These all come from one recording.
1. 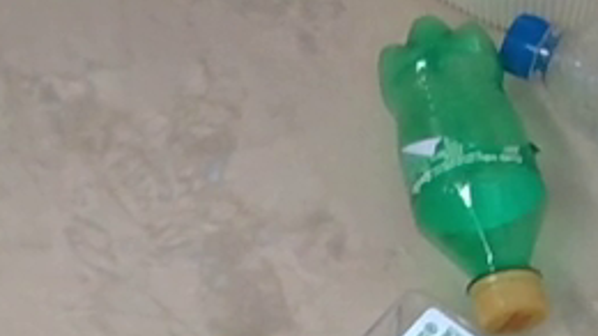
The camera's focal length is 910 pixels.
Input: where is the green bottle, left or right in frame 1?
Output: Right.
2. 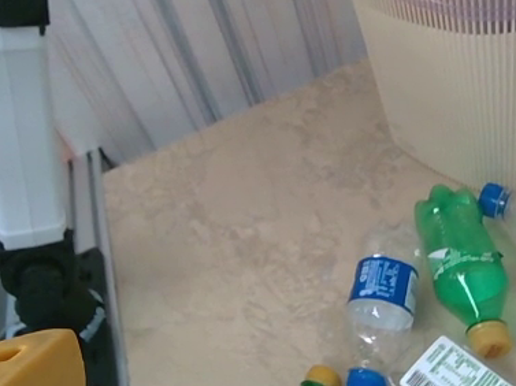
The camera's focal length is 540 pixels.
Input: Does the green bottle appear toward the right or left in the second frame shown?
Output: Right.
